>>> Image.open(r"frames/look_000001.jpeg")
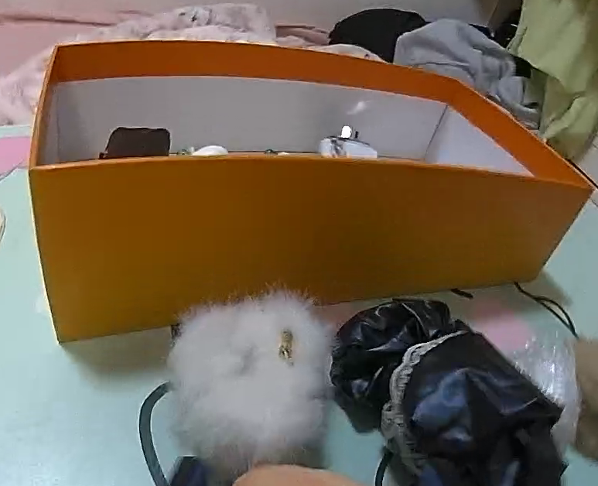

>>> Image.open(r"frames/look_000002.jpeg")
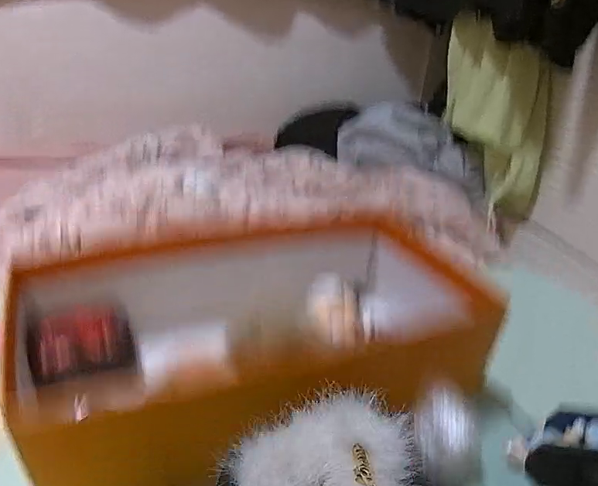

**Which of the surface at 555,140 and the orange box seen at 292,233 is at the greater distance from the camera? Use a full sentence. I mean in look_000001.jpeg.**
Seen from the camera, of the surface at 555,140 and the orange box seen at 292,233 the further one is the surface at 555,140.

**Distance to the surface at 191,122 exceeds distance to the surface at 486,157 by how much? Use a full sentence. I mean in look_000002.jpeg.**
The range offset of the surface at 191,122 beyond the surface at 486,157 is 291 millimetres.

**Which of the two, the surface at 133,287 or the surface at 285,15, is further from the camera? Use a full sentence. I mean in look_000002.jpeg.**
Of the two, the surface at 133,287 and the surface at 285,15, the farther is the surface at 285,15.

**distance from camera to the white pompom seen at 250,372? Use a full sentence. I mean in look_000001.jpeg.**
The depth of the white pompom seen at 250,372 is 122 millimetres.

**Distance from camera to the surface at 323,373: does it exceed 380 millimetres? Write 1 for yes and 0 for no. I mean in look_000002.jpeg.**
0

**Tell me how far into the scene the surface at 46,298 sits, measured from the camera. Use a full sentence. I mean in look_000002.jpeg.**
The distance from the camera to the surface at 46,298 is 236 millimetres.

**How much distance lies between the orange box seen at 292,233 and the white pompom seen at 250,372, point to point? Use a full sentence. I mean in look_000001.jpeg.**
The distance of the orange box seen at 292,233 from the white pompom seen at 250,372 is about 56 millimetres.

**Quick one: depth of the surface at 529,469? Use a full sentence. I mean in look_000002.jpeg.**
Along the camera's viewing axis, the surface at 529,469 is 136 millimetres out.

